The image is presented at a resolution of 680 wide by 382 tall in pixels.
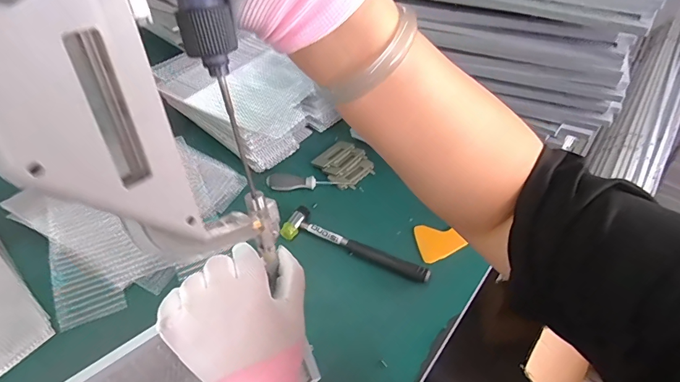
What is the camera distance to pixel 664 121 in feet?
3.432

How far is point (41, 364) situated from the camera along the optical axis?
55.4 cm

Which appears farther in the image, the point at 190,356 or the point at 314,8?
the point at 190,356

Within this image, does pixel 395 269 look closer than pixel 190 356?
No

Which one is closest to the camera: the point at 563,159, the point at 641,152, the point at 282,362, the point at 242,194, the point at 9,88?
the point at 9,88

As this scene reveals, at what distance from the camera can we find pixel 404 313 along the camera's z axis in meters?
0.593

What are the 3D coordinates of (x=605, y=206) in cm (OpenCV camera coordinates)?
(17.1, 1.0, 26.9)

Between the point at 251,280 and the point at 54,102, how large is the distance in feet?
0.676

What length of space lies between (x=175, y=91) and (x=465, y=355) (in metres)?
0.895

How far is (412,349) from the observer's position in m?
0.555

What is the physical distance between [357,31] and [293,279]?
218 millimetres

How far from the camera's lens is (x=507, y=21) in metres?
0.477

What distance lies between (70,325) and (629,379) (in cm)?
64.6

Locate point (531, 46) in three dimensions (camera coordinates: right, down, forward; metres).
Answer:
(0.224, -0.170, 0.487)

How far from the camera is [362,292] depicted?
2.018ft

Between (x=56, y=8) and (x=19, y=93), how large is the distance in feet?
0.108

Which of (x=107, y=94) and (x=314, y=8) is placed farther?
(x=314, y=8)

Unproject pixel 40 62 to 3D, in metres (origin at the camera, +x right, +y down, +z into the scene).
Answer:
(-0.107, -0.046, 0.148)

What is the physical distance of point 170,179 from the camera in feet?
0.648

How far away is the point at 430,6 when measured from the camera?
1.701 feet

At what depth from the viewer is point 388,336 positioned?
0.570 m

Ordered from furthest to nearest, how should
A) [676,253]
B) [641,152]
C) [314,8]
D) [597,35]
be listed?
[641,152], [597,35], [676,253], [314,8]

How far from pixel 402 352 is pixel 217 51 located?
46.5cm
